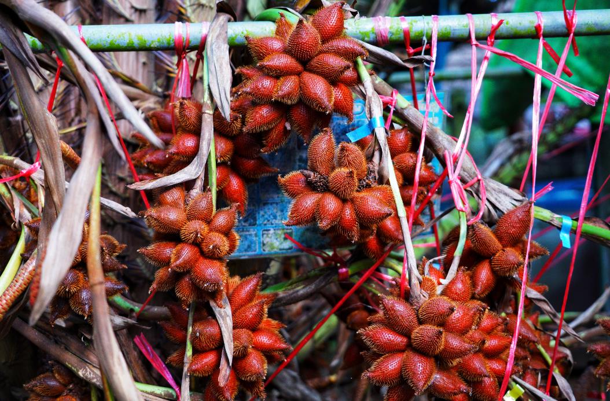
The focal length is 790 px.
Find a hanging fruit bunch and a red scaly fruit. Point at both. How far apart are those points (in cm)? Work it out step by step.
Hanging fruit bunch: at (405, 186), depth ≈ 105.8 cm
Red scaly fruit: at (383, 339), depth ≈ 92.6 cm
Gap in the image plane ≈ 18.8 cm
Depth gap = 105.8 − 92.6 = 13.2 cm
Distance = √(gap in the image plane² + depth gap²) = √(18.8² + 13.2²) = 23.0 cm
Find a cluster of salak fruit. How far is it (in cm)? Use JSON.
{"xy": [346, 194], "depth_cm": 93.7}
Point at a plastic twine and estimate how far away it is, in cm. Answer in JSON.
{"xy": [532, 210], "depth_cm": 100.3}
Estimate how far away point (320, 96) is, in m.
0.933
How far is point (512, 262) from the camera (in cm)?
98.6
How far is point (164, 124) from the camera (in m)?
1.077
